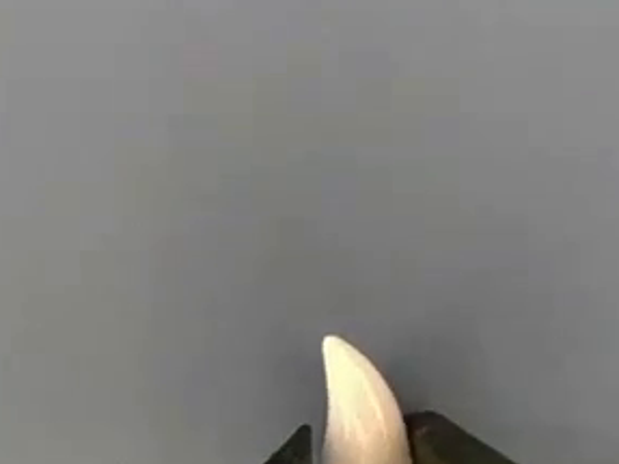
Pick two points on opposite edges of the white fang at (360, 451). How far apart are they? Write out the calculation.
True size ~ 1.2 cm
Edge pixels: (324, 451), (410, 451)
Size in the image = 410 - 324 = 86 px
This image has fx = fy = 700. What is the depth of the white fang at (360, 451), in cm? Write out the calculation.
Distance from the camera = focal length * true size / size in the image = 700 * 1.2 / 86 = 9.8 cm
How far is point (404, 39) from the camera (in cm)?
8.9
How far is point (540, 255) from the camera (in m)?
0.093
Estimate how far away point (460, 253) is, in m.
0.094
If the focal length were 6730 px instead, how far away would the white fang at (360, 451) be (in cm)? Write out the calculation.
Distance from the camera = focal length * true size / size in the image = 6730 * 1.2 / 86 = 93.9 cm
